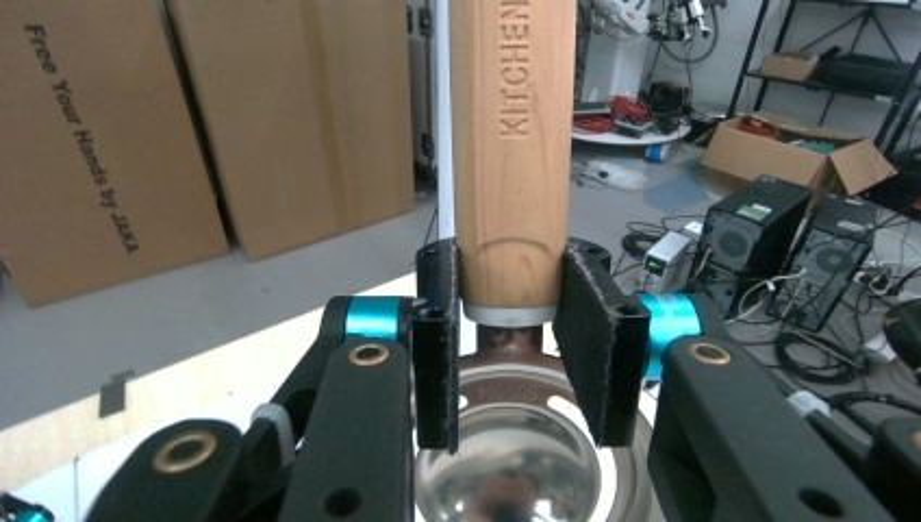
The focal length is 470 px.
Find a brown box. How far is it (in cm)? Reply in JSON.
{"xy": [298, 61], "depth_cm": 153.7}
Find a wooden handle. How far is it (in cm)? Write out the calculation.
Location: (513, 35)
Opposite edges: (455, 163), (568, 163)
Apparent size = 568 − 455 = 113 px
Physical size ≈ 2.3 cm
Distance from the camera = focal length × physical size ÷ apparent size = 470 × 2.3 ÷ 113 = 9.6 cm
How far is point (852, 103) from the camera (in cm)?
238.2
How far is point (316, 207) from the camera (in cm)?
181.1
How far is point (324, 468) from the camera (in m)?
0.047
